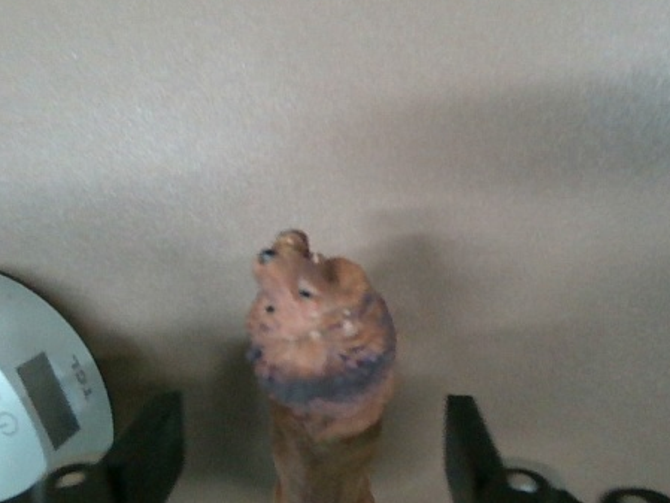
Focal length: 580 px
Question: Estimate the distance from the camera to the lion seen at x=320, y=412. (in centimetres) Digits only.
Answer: 12.4

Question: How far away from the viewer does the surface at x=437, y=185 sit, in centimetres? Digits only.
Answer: 18.0

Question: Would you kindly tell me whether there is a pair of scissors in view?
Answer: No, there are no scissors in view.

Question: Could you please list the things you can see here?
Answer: Brown animal figurine, round pale device with a dark display, black gripper fingers, plain beige-grey surface

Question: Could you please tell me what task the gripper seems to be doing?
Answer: Reaching for a small animal figurine

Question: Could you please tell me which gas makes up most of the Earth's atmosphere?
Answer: Nitrogen

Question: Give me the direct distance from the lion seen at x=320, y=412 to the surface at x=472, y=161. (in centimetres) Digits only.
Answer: 9.3

